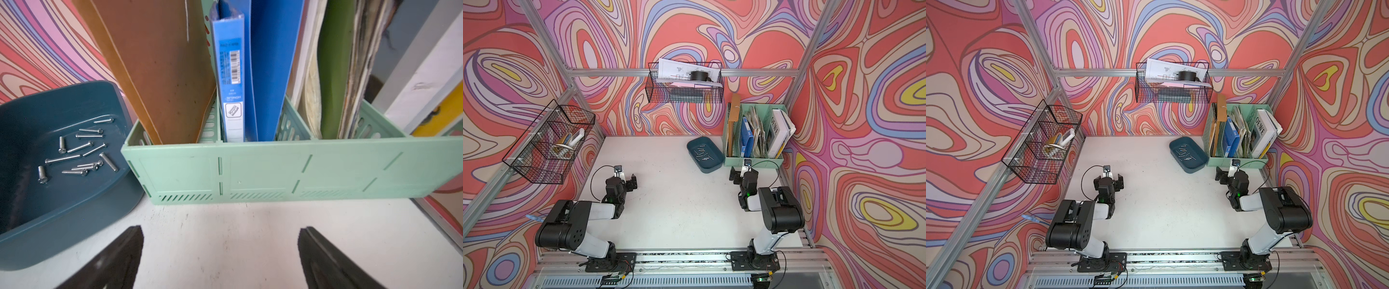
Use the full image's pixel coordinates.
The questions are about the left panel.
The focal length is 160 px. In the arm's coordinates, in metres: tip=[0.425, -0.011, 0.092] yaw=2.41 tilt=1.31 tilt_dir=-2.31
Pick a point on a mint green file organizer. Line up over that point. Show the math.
Mint green file organizer: at (276, 172)
Going straight down, the gripper lands at: (224, 274)
Offset right in the picture ≈ 0.052 m
Offset up in the picture ≈ 0.068 m
Picture right, in the arm's axes = (cos(yaw), sin(yaw)) = (cos(2.41), sin(2.41)) = (-0.744, 0.668)
Picture up, in the arm's axes = (-sin(yaw), cos(yaw)) = (-0.668, -0.744)
Move = offset right · picture right + offset up · picture up = 0.052 · (-0.744, 0.668) + 0.068 · (-0.668, -0.744) = (-0.084, -0.016) m
New position = tip + move = (0.425, -0.011) + (-0.084, -0.016) = (0.341, -0.027) m
Length of the move = √((-0.084)² + (-0.016)²) = 0.086 m
Lined up before the move (within 0.02 m)? 0.086 ≥ 0.02, so no
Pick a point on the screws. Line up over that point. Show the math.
Screws: at (62, 158)
Going straight down, the gripper lands at: (224, 274)
Offset right in the picture ≈ -0.242 m
Offset up in the picture ≈ 0.128 m
Picture right, in the arm's axes = (cos(yaw), sin(yaw)) = (cos(2.41), sin(2.41)) = (-0.744, 0.668)
Picture up, in the arm's axes = (-sin(yaw), cos(yaw)) = (-0.668, -0.744)
Move = offset right · picture right + offset up · picture up = -0.242 · (-0.744, 0.668) + 0.128 · (-0.668, -0.744) = (0.095, -0.257) m
New position = tip + move = (0.425, -0.011) + (0.095, -0.257) = (0.520, -0.268) m
Length of the move = √(0.095² + (-0.257)²) = 0.274 m
Lined up before the move (within 0.02 m)? 0.274 ≥ 0.02, so no
